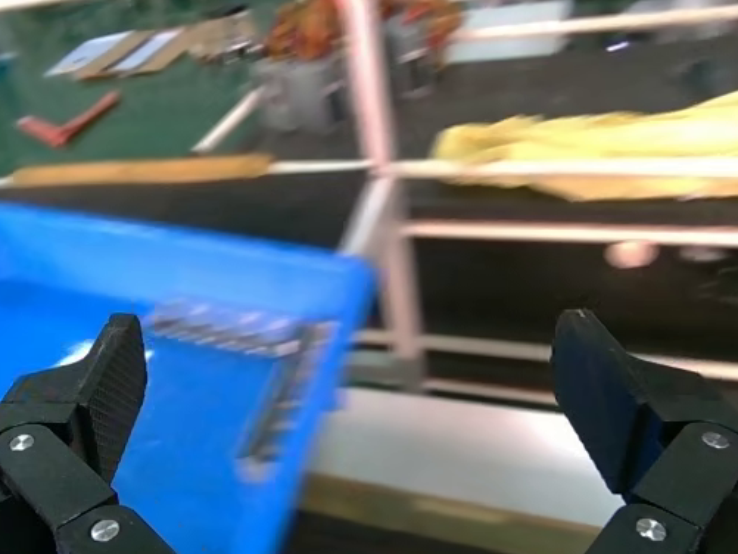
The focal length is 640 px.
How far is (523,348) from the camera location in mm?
1162

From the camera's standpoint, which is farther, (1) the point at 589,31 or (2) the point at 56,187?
(1) the point at 589,31

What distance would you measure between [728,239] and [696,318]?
30.6cm

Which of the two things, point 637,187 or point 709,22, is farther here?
point 709,22

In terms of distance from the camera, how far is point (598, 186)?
1016 mm

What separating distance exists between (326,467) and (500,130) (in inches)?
29.52

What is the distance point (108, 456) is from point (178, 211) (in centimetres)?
61.6

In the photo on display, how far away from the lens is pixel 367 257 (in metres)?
0.631

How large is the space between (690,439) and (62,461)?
0.326 feet

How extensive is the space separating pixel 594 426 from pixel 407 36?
1.437m

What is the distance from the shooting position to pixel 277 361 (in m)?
0.482

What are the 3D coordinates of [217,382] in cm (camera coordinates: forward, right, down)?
(46.4, -11.3, 7.8)

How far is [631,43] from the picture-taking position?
5.257 ft

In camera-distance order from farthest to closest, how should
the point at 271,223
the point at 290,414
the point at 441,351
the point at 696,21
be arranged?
the point at 696,21 → the point at 441,351 → the point at 271,223 → the point at 290,414

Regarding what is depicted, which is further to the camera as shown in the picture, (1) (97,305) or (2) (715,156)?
(2) (715,156)

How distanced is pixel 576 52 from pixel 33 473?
5.536 ft

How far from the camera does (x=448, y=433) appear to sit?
26.86 inches

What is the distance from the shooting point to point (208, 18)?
426.6 centimetres

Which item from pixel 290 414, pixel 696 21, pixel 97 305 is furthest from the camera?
pixel 696 21

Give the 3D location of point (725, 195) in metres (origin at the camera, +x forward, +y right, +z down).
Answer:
(0.974, 0.509, -0.116)

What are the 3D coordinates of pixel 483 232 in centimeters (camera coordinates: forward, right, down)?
(104.9, 18.0, -7.1)

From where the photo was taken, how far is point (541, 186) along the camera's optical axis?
1.057 metres

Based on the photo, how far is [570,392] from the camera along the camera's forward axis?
0.151 meters
